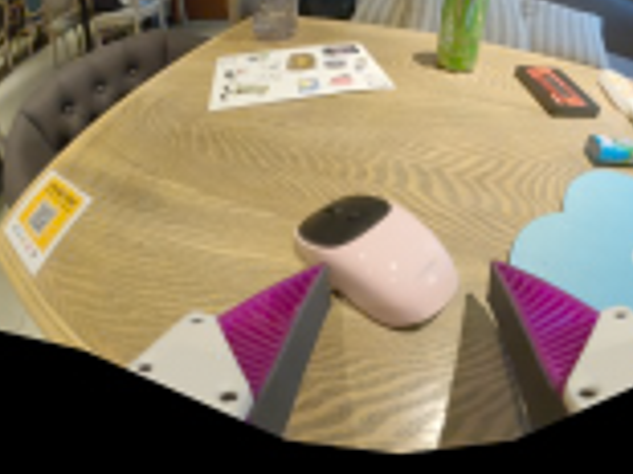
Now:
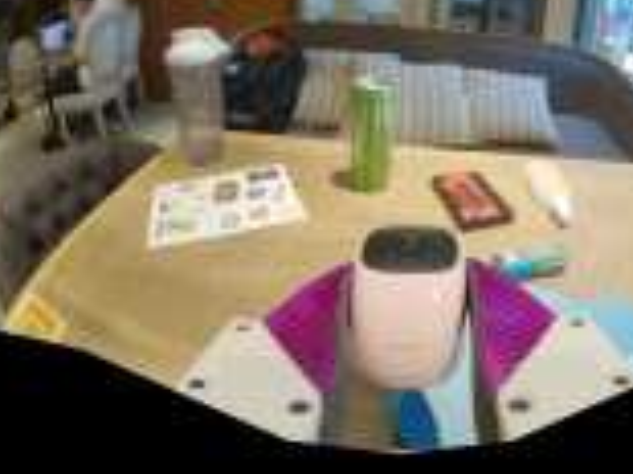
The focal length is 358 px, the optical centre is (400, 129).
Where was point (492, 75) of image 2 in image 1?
[550, 5]
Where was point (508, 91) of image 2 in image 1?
[566, 22]
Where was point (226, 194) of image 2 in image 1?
[302, 63]
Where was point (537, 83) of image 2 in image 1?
[593, 20]
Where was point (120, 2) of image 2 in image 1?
out of view
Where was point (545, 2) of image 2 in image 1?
out of view
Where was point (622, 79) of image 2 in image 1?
out of view
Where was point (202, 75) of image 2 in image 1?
out of view
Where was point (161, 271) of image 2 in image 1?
[226, 131]
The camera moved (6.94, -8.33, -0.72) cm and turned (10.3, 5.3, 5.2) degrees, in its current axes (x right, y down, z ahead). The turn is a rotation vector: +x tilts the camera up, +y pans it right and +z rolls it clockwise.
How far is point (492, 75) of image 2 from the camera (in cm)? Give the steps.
Match in image 1: (550, 5)
Lens distortion: too large to triangulate
Estimated depth ≈ 142.2 cm
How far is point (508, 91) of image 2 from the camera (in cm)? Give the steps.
Match in image 1: (566, 22)
Lens distortion: too large to triangulate
Estimated depth ≈ 133.3 cm
